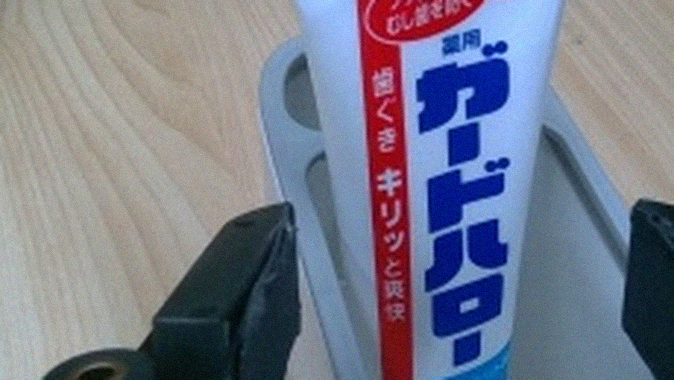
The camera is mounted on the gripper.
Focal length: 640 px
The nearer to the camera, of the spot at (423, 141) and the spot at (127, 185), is the spot at (423, 141).
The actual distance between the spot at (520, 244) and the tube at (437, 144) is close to 3.4 cm.
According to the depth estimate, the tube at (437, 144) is 12.3 cm from the camera.
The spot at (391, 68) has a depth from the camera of 11.4 cm.
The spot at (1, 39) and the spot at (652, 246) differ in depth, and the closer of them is the spot at (652, 246).
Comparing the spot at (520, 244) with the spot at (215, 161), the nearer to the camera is the spot at (520, 244).
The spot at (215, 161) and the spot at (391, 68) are 18.2 cm apart.
